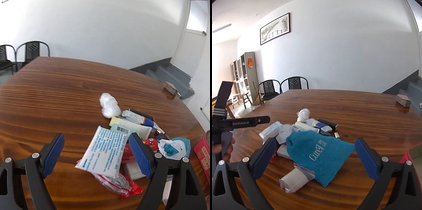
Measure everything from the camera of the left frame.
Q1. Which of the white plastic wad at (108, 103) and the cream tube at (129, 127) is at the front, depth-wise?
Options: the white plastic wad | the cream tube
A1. the cream tube

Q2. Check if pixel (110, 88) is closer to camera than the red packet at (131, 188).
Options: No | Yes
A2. No

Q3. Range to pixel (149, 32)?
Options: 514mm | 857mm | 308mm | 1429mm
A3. 1429mm

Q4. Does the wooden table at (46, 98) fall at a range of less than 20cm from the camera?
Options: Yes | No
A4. No

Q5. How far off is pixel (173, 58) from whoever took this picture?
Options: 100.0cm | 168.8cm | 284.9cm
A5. 168.8cm

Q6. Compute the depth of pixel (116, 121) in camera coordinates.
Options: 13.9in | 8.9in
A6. 8.9in

